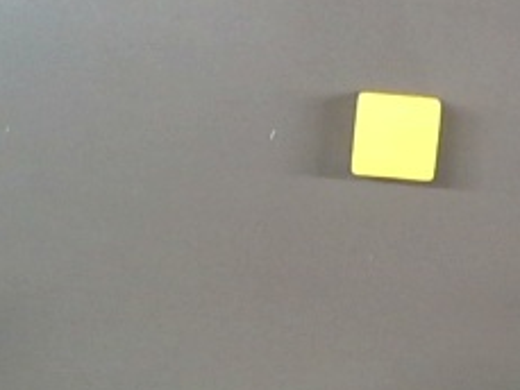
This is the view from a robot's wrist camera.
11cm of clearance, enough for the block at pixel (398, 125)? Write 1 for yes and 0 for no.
1
